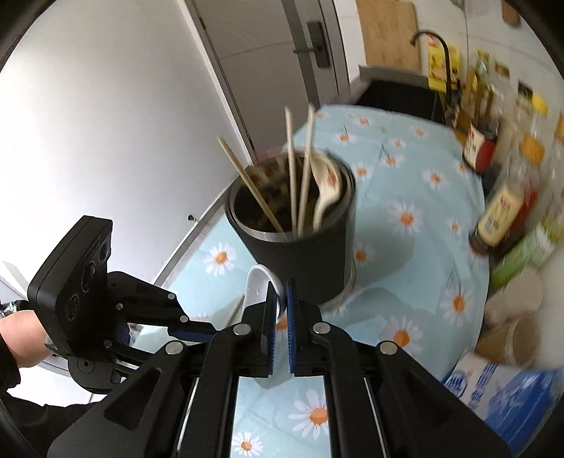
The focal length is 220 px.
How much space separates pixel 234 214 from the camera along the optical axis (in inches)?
6.39

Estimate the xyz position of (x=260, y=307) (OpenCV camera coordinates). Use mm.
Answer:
(-9, 34, 95)

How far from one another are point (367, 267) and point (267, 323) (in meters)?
0.228

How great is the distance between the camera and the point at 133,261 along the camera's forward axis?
4.090 ft

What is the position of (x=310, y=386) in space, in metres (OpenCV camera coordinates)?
(0.037, 0.179, 0.206)

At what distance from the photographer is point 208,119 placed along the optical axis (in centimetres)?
138.2

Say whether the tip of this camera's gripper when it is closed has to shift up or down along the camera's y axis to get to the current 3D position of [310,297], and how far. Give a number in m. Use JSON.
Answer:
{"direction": "down", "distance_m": 0.032}

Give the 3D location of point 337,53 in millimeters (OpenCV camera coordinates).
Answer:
(291, -892, 763)

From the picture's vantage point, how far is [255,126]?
1.514 m

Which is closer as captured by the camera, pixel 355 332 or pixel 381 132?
pixel 355 332

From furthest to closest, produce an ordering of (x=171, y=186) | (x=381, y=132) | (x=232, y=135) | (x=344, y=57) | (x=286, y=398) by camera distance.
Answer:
(x=232, y=135)
(x=171, y=186)
(x=344, y=57)
(x=381, y=132)
(x=286, y=398)

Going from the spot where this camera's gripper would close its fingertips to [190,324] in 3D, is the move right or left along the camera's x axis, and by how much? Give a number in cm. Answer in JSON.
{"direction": "left", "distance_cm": 7.7}

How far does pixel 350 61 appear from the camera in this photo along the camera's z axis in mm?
770

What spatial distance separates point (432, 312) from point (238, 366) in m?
0.263

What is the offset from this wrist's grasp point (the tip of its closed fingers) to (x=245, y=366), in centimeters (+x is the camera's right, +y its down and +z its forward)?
(-1.3, 1.0, -6.4)

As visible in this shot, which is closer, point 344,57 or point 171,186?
point 344,57

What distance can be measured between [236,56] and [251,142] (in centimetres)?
77.0

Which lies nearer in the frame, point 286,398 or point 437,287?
point 286,398

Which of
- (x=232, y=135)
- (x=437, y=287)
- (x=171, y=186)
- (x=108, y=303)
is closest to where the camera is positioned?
(x=108, y=303)

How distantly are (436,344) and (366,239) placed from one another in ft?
0.596

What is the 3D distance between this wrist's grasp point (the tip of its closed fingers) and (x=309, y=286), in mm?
81

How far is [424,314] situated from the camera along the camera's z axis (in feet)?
0.706

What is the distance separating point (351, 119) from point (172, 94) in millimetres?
1207

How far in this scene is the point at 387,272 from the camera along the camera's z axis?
26.3cm

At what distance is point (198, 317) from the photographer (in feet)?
0.960

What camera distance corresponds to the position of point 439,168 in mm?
341

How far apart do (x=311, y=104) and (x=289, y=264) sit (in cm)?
126.9
